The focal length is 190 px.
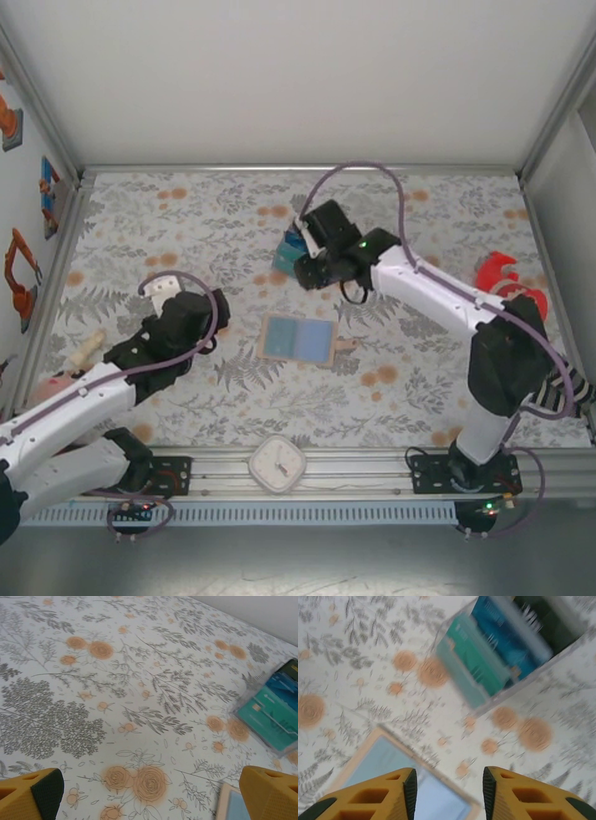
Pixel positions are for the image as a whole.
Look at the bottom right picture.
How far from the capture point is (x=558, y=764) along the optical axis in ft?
0.743

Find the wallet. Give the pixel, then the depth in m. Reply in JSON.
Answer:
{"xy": [385, 761], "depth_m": 0.234}

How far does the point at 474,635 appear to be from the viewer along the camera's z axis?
0.643ft

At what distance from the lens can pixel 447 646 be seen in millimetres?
223

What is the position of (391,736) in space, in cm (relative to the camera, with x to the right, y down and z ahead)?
(-7.0, 3.6, 24.3)

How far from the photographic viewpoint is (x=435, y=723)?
0.242 metres

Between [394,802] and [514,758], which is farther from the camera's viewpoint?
[514,758]

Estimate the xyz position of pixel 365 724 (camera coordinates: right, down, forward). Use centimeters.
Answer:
(-10.5, 2.1, 24.7)

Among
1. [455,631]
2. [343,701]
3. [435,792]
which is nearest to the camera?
[455,631]

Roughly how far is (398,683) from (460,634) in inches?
4.03

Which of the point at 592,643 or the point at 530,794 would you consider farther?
the point at 592,643

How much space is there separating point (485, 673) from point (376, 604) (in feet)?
0.620

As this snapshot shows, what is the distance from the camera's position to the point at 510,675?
190mm

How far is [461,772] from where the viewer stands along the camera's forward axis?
0.232 meters

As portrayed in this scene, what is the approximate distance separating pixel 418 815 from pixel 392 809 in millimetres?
194

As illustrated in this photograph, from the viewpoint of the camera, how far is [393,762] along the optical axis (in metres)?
0.231

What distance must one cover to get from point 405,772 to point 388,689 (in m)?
0.184

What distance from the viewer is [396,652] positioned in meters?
0.256
